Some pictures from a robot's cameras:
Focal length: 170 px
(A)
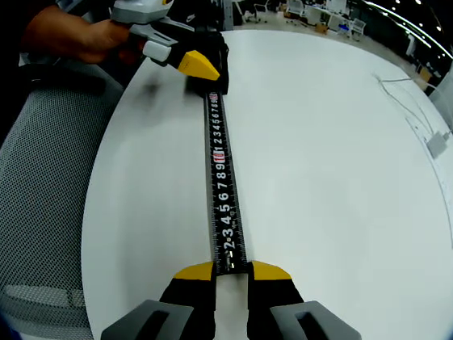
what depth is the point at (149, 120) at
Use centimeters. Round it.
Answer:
21 cm
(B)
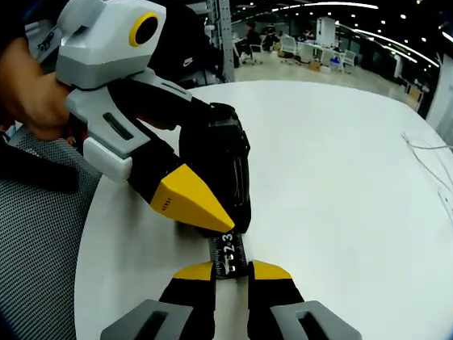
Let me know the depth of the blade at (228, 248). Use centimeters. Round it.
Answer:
11 cm
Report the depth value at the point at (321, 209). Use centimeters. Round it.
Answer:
15 cm
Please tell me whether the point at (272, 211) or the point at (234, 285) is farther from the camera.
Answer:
the point at (272, 211)
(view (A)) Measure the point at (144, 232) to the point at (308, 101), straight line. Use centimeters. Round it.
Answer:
25 cm
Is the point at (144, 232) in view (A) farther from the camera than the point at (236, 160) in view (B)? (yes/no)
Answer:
yes
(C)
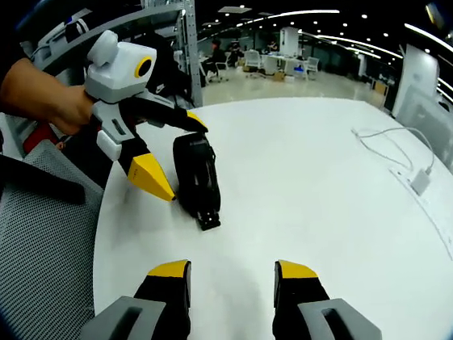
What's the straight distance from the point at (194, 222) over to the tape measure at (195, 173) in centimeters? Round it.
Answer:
6 cm
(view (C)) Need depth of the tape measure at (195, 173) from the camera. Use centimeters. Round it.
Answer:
19 cm
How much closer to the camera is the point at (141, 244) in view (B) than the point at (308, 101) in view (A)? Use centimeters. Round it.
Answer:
6 cm
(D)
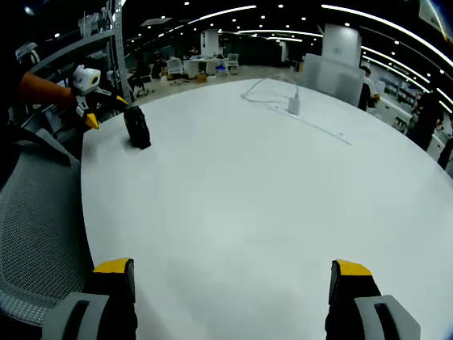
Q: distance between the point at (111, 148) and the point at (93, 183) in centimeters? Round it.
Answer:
13 cm
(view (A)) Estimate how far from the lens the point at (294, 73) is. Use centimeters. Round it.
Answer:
24 cm
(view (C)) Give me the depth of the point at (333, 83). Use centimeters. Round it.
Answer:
356 cm
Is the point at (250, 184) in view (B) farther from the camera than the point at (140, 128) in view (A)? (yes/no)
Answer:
no
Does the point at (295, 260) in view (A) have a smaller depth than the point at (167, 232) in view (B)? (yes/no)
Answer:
yes
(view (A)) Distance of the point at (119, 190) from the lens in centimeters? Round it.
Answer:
16 cm
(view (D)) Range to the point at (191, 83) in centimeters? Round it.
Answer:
376 cm
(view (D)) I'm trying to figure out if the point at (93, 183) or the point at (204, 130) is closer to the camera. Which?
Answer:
the point at (93, 183)
